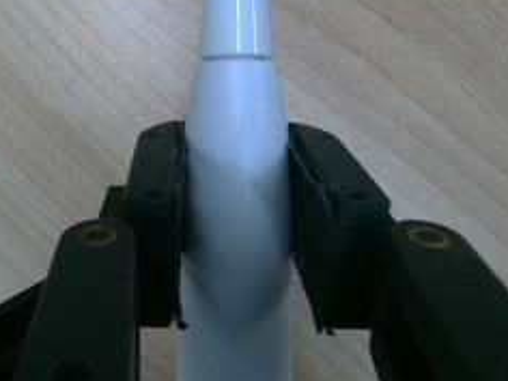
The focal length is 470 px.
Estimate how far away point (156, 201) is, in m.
0.07
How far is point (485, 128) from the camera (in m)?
0.13
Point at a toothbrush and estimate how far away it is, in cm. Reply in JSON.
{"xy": [235, 272], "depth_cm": 9.2}
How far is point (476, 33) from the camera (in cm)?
13.1
